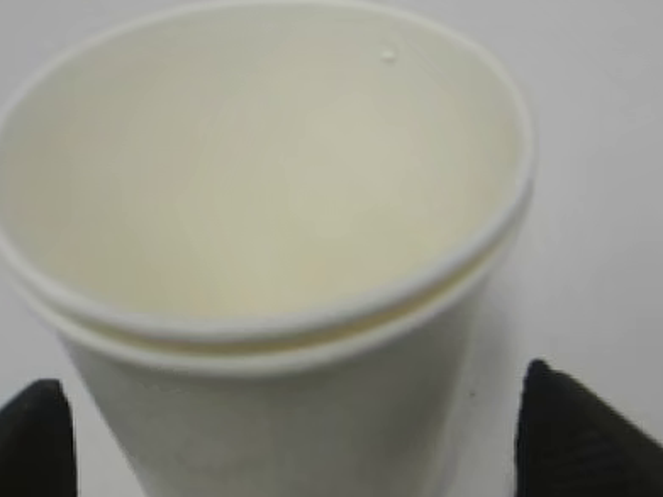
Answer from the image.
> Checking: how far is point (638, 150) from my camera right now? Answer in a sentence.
In camera coordinates, point (638, 150) has a depth of 24.7 centimetres.
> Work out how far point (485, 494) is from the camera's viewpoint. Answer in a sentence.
Measured from the camera, point (485, 494) is 16.6 centimetres away.
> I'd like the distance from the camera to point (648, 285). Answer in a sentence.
The camera is separated from point (648, 285) by 20.7 centimetres.
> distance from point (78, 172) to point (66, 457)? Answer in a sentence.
Measured in 3D, the distance from point (78, 172) to point (66, 457) is 4.1 centimetres.
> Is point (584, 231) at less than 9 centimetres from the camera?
nope
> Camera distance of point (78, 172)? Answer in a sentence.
Looking through the camera, point (78, 172) is about 12.1 centimetres away.
